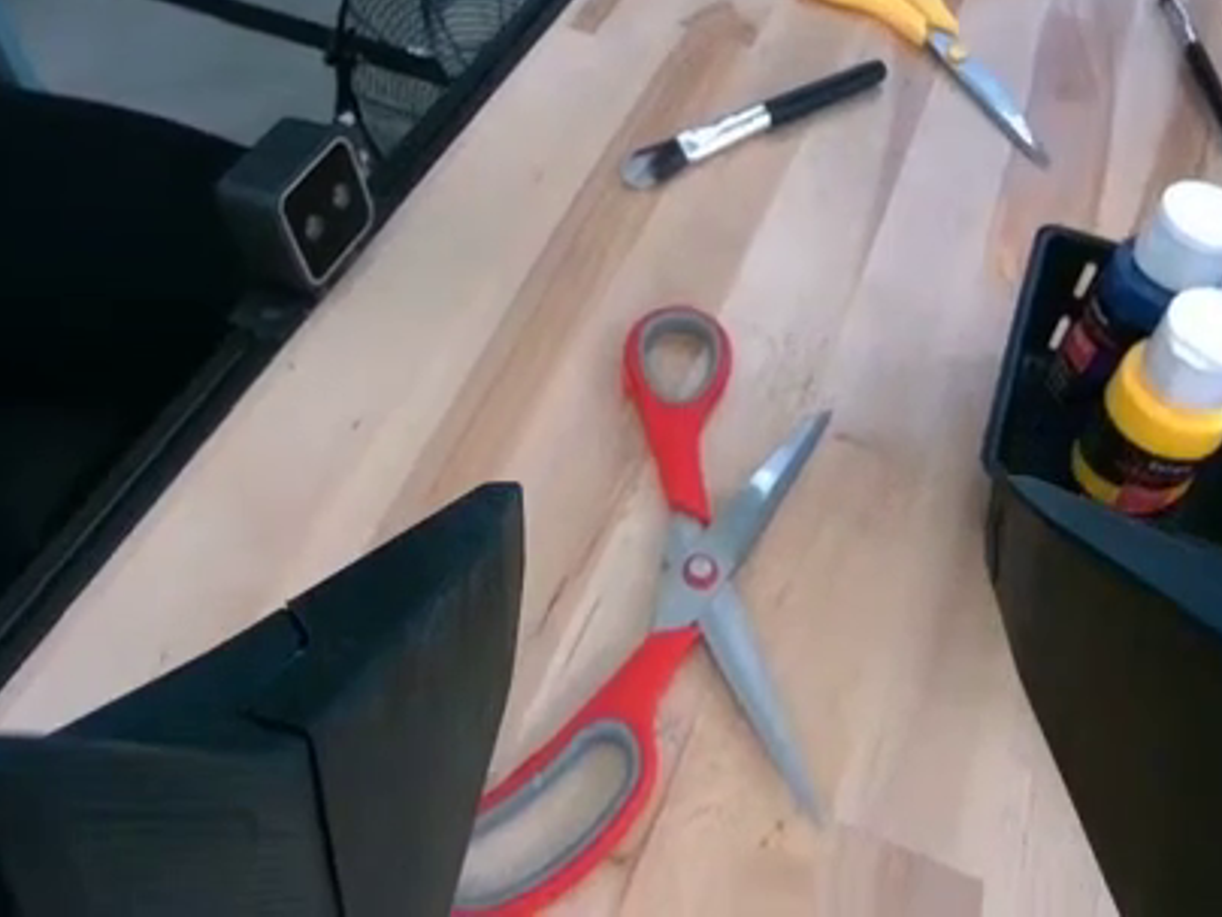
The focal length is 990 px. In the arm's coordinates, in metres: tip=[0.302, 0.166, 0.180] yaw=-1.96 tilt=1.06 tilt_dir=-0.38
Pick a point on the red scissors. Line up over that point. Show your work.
Red scissors: at (688, 582)
Where the gripper would land: (730, 907)
Gap right in the picture ≈ -0.011 m
Gap up in the picture ≈ 0.088 m
Picture right, in the arm's axes = (cos(yaw), sin(yaw)) = (cos(-1.96), sin(-1.96)) = (-0.379, -0.925)
Picture up, in the arm's axes = (-sin(yaw), cos(yaw)) = (0.925, -0.379)
Move = gap right × picture right + gap up × picture up = -0.011 × (-0.379, -0.925) + 0.088 × (0.925, -0.379) = (0.086, -0.023) m
Goal = tip + move = (0.302, 0.166) + (0.086, -0.023) = (0.388, 0.143) m
Distance to move = √(0.086² + (-0.023)²) = 0.089 m
Lined up before moving (within 0.02 m)? 0.089 ≥ 0.02, so no
